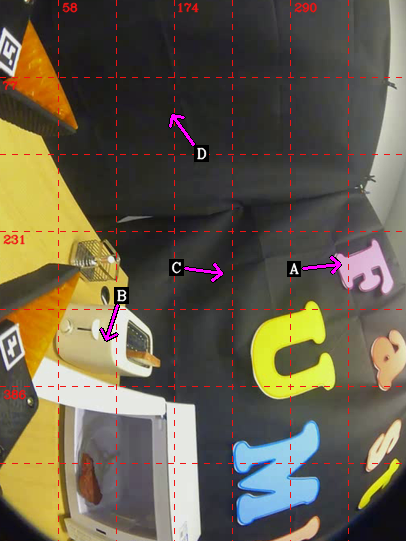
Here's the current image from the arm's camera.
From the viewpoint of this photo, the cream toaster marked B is 413 millimetres away.
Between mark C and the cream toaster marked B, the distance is 588 millimetres.
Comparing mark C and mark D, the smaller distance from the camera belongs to mark D.
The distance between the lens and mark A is 913 millimetres.
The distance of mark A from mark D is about 884 millimetres.
